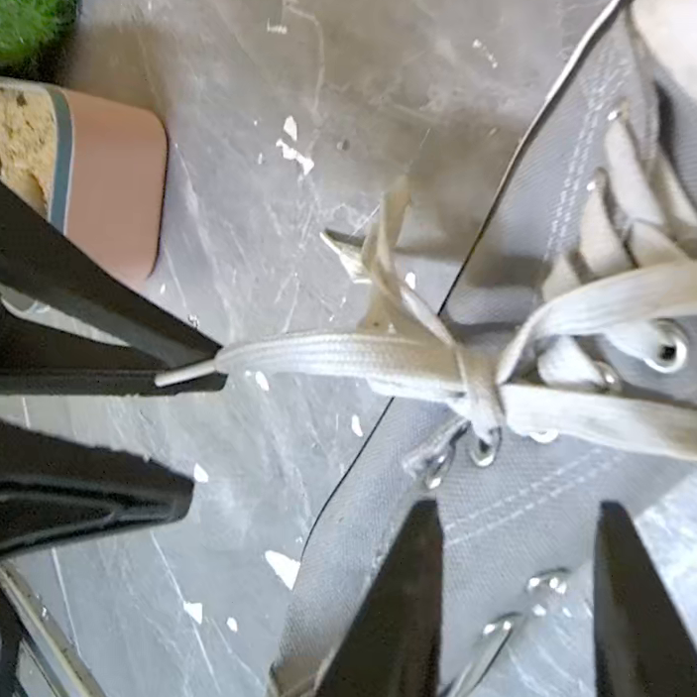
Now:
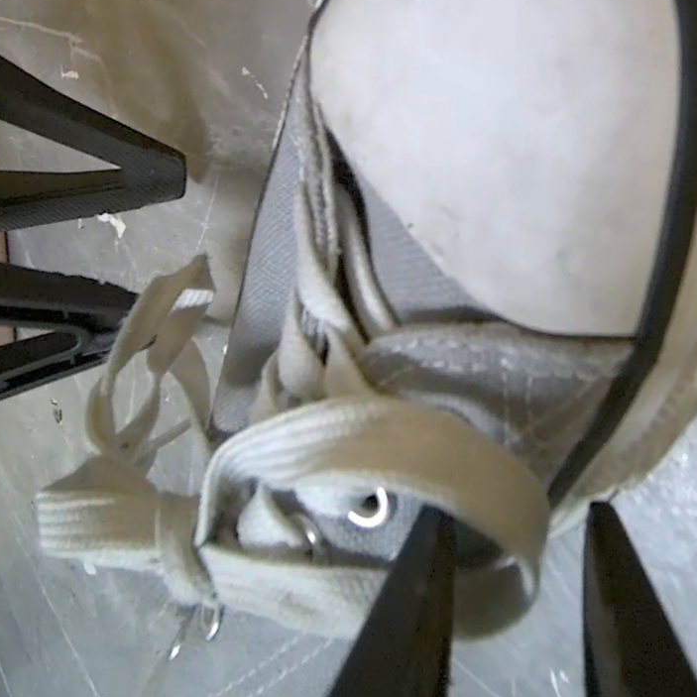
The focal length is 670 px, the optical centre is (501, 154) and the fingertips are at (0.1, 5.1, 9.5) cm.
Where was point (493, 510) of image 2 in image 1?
out of view
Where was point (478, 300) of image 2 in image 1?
out of view
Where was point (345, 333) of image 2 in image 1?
[661, 226]
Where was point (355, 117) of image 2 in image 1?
out of view
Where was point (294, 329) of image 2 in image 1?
[603, 225]
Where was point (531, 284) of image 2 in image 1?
out of view
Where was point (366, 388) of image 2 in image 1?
[692, 260]
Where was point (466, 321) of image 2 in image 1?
out of view
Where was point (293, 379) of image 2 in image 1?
[603, 260]
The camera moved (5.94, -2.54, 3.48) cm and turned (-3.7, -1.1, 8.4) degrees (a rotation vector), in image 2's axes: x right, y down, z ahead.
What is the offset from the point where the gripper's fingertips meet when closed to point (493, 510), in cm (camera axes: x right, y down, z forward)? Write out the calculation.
Same point in image 1: out of view, so can't triangulate
Depth by eye ≈ 8.2 cm
Right of the camera ≈ -0.1 cm
Down from the camera ≈ 4.1 cm
From the fingertips = (right, down, depth) − fingertips = (-0.1, 4.1, 8.2) − (0.1, 5.1, 9.5) = (-0.2, -1.0, -1.3) cm
If I closed now, would that point be between the fingertips? maybe
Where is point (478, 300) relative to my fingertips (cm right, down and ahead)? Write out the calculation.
Same point in image 1: out of view, so can't triangulate
Depth by eye ≈ 8.7 cm
Right of the camera = (x − centre x) × depth / focal length = (478 − 501) × 8.7 / 670 = -0.3 cm
Down from the camera = (y − centre y) × depth / focal length = (300 − 154) × 8.7 / 670 = 1.9 cm
From the fingertips = (right, down, depth) − fingertips = (-0.3, 1.9, 8.7) − (0.1, 5.1, 9.5) = (-0.4, -3.2, -0.8) cm
If I closed now, would that point be between the fingertips? no
